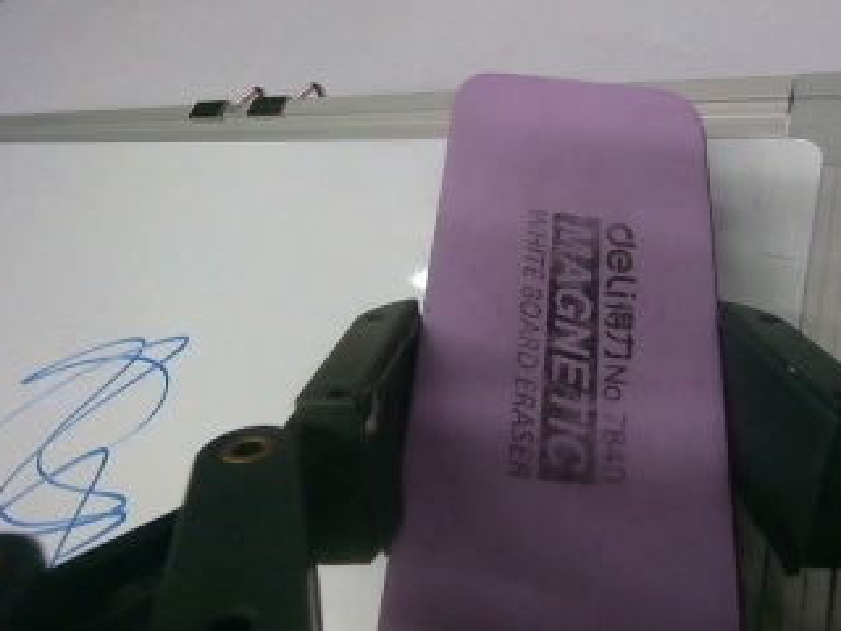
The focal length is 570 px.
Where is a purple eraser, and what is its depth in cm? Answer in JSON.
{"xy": [566, 529], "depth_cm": 7.4}
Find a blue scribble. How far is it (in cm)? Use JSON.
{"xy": [53, 503], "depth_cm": 17.7}
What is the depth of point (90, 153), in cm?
25.5
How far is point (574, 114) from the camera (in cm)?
9.9
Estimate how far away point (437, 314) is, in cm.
8.7
